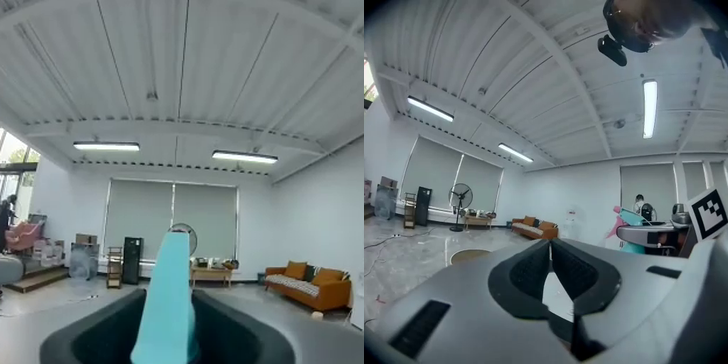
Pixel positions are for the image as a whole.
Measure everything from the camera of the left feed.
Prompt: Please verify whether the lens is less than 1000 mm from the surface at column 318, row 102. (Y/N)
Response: N

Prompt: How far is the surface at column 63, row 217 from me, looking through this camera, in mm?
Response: Looks like 3947 mm.

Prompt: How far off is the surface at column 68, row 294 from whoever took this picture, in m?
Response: About 2.170 m.

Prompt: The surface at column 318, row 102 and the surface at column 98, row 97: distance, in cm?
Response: Roughly 287.3 cm.

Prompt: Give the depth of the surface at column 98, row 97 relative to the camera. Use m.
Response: The depth is 2.170 m.

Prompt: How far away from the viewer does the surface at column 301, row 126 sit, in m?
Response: It's about 2.474 m away.

